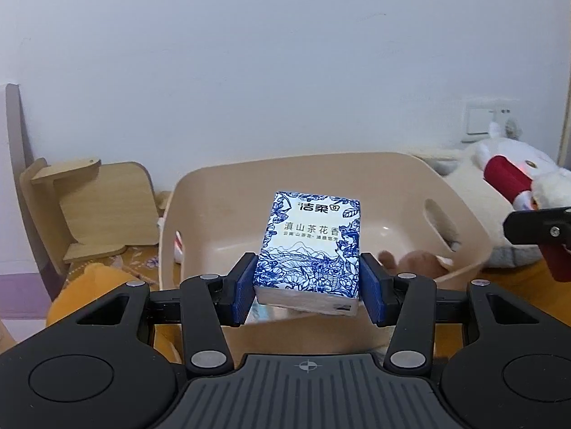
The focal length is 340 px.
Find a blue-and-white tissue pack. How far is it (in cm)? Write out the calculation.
Pixel: (310, 251)
Opposite edges: (261, 248), (359, 258)
Apparent size = √((359 − 261)² + (258 − 248)²) = 99 px
Real size ≈ 4.1 cm
Depth = focal length × real size ÷ apparent size = 340 × 4.1 ÷ 99 = 14.1 cm
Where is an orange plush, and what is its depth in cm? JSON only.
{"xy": [83, 291], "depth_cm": 24.4}
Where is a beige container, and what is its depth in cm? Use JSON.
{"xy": [464, 219], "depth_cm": 33.3}
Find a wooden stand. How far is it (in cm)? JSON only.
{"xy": [83, 210], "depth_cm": 44.8}
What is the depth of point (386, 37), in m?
0.519
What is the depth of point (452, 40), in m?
0.550
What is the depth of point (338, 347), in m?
0.247
